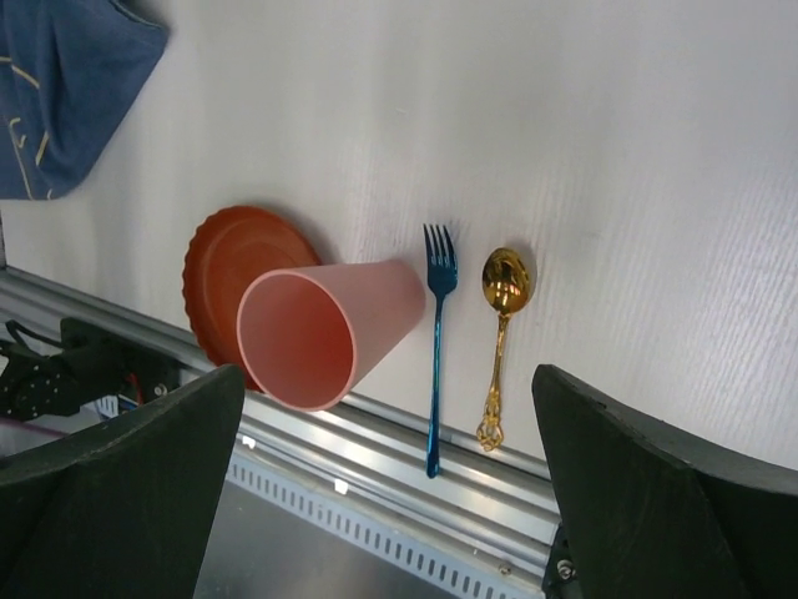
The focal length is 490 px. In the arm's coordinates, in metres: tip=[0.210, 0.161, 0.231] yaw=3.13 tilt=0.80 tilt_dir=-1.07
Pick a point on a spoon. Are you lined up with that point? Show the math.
Spoon: at (508, 286)
Where the gripper would land if it went straight down: (524, 281)
Offset right in the image ≈ -0.010 m
Offset up in the image ≈ -0.003 m
Image right, in the arm's axes = (cos(yaw), sin(yaw)) = (cos(3.13), sin(3.13)) = (-1.000, 0.012)
Image up, in the arm's axes = (-sin(yaw), cos(yaw)) = (-0.012, -1.000)
Move = offset right × image right + offset up × image up = -0.010 × (-1.000, 0.012) + (-0.003) × (-0.012, -1.000) = (0.010, 0.003) m
New position = tip + move = (0.210, 0.161) + (0.010, 0.003) = (0.220, 0.164) m
Length of the move = √(0.010² + 0.003²) = 0.010 m
Lined up (within 0.02 m)? 0.010 < 0.02, so yes
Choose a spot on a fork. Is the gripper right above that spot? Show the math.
Fork: at (442, 258)
Where the gripper would land if it went straight down: (524, 281)
Offset right in the image ≈ -0.064 m
Offset up in the image ≈ 0.010 m
Image right, in the arm's axes = (cos(yaw), sin(yaw)) = (cos(3.13), sin(3.13)) = (-1.000, 0.012)
Image up, in the arm's axes = (-sin(yaw), cos(yaw)) = (-0.012, -1.000)
Move = offset right × image right + offset up × image up = -0.064 × (-1.000, 0.012) + 0.010 × (-0.012, -1.000) = (0.064, -0.011) m
New position = tip + move = (0.210, 0.161) + (0.064, -0.011) = (0.274, 0.150) m
Length of the move = √(0.064² + (-0.011)²) = 0.065 m
Lined up (within 0.02 m)? 0.065 ≥ 0.02, so no
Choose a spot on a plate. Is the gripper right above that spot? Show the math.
Plate: at (245, 242)
Where the gripper would land if it went straight down: (524, 281)
Offset right in the image ≈ -0.259 m
Offset up in the image ≈ 0.015 m
Image right, in the arm's axes = (cos(yaw), sin(yaw)) = (cos(3.13), sin(3.13)) = (-1.000, 0.012)
Image up, in the arm's axes = (-sin(yaw), cos(yaw)) = (-0.012, -1.000)
Move = offset right × image right + offset up × image up = -0.259 × (-1.000, 0.012) + 0.015 × (-0.012, -1.000) = (0.259, -0.018) m
New position = tip + move = (0.210, 0.161) + (0.259, -0.018) = (0.469, 0.143) m
Length of the move = √(0.259² + (-0.018)²) = 0.260 m
Lined up (within 0.02 m)? 0.260 ≥ 0.02, so no
